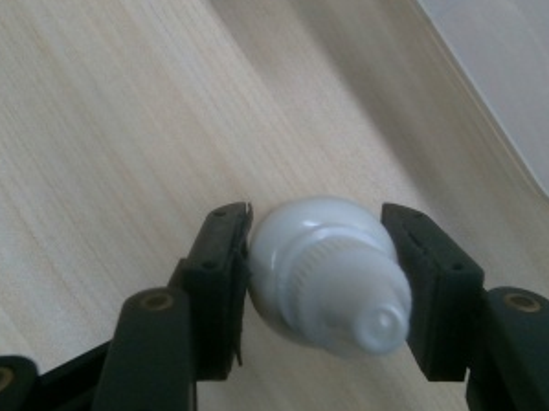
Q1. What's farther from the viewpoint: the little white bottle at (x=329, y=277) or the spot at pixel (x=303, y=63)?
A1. The spot at pixel (x=303, y=63).

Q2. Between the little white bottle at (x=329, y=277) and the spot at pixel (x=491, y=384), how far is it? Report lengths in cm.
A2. About 3.1 centimetres.

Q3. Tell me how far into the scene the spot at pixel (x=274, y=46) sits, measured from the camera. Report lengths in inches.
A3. About 5.0 inches.

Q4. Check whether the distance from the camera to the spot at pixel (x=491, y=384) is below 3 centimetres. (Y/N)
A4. N.

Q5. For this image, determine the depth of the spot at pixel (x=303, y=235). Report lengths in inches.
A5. About 3.2 inches.

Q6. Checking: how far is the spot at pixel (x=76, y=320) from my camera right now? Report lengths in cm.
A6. About 12.2 centimetres.

